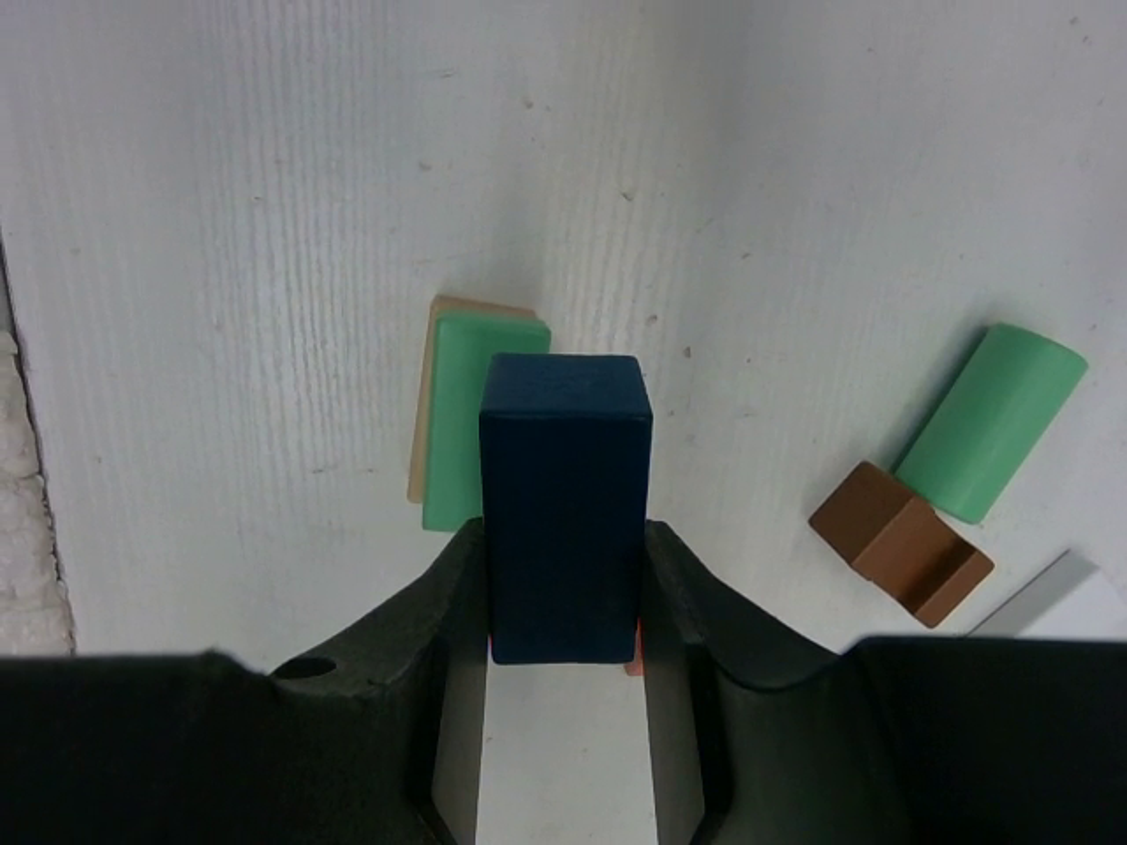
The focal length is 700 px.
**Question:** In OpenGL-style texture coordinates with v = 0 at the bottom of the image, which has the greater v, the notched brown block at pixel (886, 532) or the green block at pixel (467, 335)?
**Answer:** The green block.

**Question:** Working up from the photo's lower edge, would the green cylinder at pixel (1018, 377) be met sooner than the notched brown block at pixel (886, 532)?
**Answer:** No.

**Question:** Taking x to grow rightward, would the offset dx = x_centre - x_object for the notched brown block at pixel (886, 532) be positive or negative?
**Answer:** Negative.

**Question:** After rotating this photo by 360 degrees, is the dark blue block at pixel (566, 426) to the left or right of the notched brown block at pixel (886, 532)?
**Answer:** Left.

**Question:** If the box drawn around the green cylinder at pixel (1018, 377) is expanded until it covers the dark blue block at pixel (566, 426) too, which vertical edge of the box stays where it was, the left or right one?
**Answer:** Right.

